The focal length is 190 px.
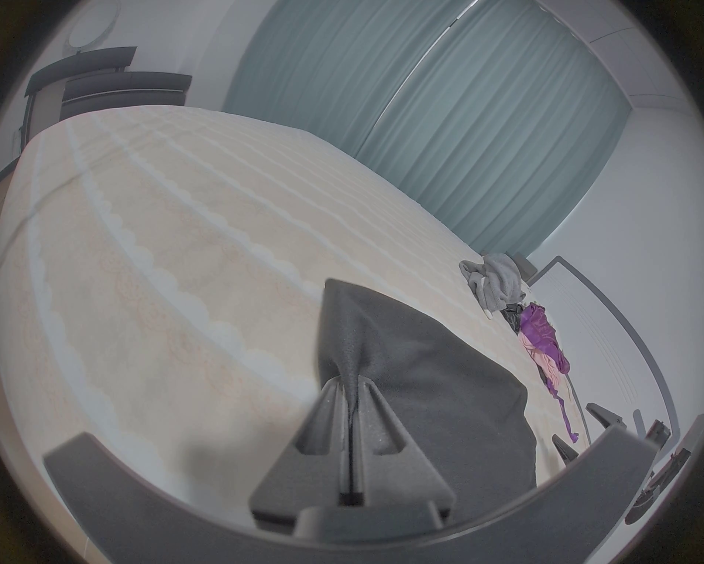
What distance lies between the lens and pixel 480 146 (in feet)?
3.43

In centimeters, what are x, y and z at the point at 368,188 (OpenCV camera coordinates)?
(5.2, -30.0, 57.6)

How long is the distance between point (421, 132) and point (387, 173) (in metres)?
0.40

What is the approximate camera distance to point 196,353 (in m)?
0.08

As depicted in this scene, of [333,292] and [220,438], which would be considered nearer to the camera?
[220,438]

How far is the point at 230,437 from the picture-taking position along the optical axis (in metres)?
0.07

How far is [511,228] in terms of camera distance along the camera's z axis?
1278 millimetres

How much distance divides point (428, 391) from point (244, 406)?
0.13 m

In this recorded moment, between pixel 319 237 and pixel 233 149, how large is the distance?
267 millimetres

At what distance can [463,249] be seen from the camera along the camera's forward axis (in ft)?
2.75

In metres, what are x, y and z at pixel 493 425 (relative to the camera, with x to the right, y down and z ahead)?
(0.149, 0.151, 0.142)

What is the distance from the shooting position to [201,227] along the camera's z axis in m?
0.14

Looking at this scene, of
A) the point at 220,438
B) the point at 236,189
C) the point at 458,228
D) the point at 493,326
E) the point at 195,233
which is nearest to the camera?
the point at 220,438

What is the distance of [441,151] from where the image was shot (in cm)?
116.1

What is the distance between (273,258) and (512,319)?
64.4cm

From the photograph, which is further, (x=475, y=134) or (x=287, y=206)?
(x=475, y=134)

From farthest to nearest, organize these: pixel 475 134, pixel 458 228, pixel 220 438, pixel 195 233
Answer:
pixel 458 228
pixel 475 134
pixel 195 233
pixel 220 438

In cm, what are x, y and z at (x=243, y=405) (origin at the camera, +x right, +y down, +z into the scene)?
(-5.5, 6.3, 7.9)

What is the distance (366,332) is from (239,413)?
0.309ft

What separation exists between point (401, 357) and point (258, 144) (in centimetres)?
49.9

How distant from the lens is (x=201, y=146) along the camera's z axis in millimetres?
226

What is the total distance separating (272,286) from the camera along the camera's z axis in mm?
140

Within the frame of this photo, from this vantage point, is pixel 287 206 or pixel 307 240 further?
pixel 287 206
